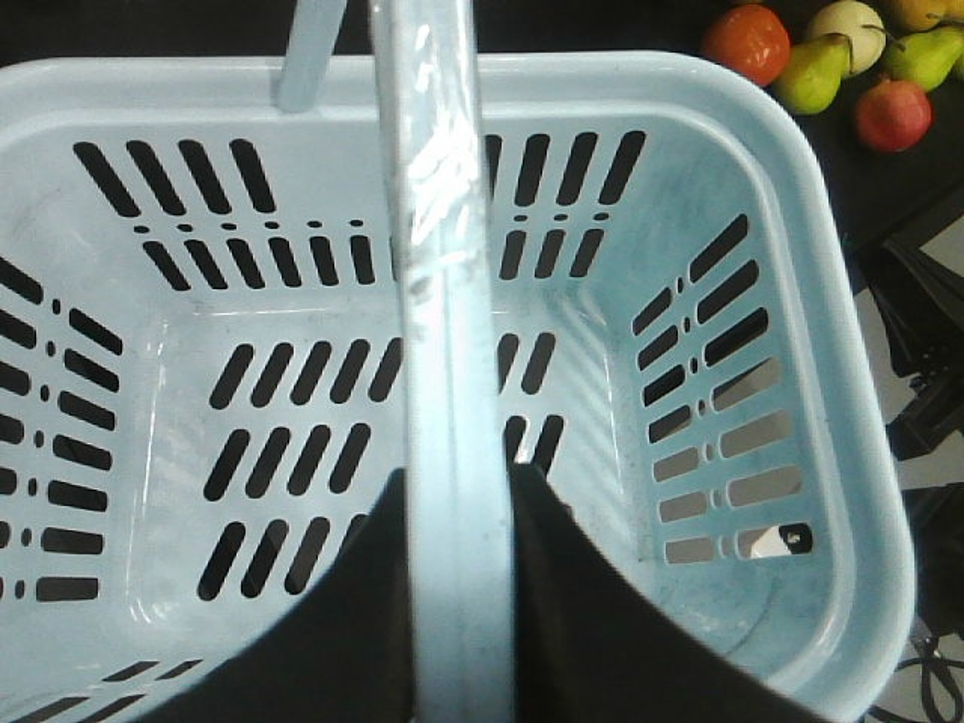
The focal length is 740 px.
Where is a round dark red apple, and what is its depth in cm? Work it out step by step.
Location: (892, 116)
Edges: (893, 80), (893, 151)
Apparent size = 151 - 80 = 71 px
Actual size ≈ 7.1 cm
Depth = focal length × actual size / apparent size = 740 × 7.1 / 71 = 74.0 cm
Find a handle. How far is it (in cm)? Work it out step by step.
Location: (460, 508)
Edges: (406, 363), (493, 357)
Apparent size = √((493 - 406)² + (363 - 357)²) = 87 px
Actual size ≈ 1.1 cm
Depth = focal length × actual size / apparent size = 740 × 1.1 / 87 = 9.4 cm
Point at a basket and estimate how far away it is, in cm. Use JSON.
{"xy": [202, 395], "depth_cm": 34.0}
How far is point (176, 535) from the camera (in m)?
0.325
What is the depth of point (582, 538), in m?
0.088
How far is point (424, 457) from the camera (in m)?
0.090
